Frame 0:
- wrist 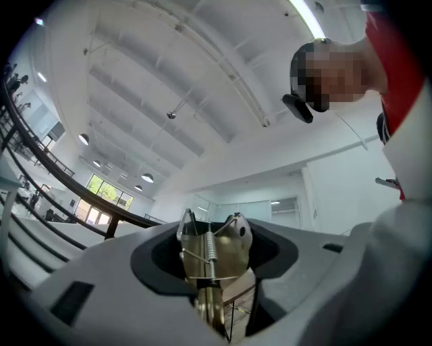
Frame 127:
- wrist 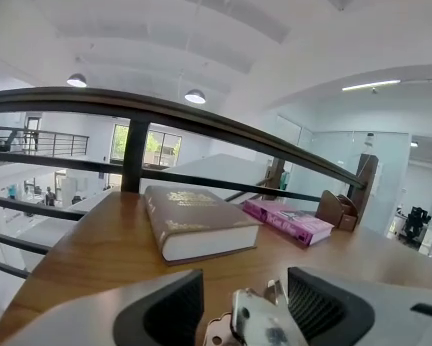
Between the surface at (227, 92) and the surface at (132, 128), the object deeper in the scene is the surface at (227, 92).
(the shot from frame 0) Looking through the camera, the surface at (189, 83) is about 1.91 meters away.
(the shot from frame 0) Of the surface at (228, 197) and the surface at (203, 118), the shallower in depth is the surface at (203, 118).
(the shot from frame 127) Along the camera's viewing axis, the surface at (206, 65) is 3.95 meters out.
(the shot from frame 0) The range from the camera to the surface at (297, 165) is 1.45 meters.
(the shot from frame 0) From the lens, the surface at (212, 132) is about 2.98 meters away.
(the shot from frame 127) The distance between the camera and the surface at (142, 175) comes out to 0.51 meters.
